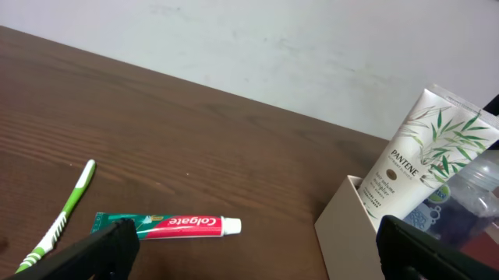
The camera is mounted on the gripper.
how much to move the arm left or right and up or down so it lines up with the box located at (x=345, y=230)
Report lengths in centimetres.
10.3 right, then 13.7 down
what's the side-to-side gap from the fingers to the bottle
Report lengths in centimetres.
19.2 right
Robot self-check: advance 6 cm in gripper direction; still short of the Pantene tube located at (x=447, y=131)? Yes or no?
Yes
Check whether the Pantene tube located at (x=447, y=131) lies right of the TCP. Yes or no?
Yes
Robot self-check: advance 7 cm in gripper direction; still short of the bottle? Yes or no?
Yes
